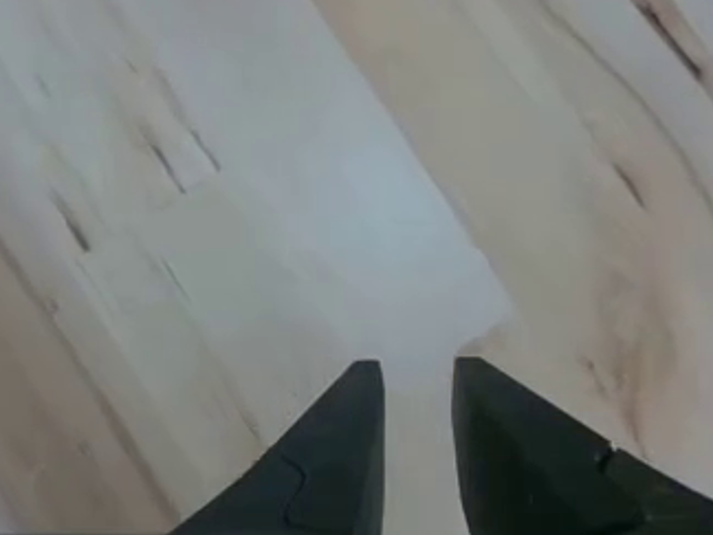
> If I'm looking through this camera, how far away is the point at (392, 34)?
approx. 18.6 cm
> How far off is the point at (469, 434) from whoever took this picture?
approx. 9.4 cm
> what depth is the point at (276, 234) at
approx. 17.6 cm
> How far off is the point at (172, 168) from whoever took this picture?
approx. 17.5 cm
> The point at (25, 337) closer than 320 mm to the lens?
yes
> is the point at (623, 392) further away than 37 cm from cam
no
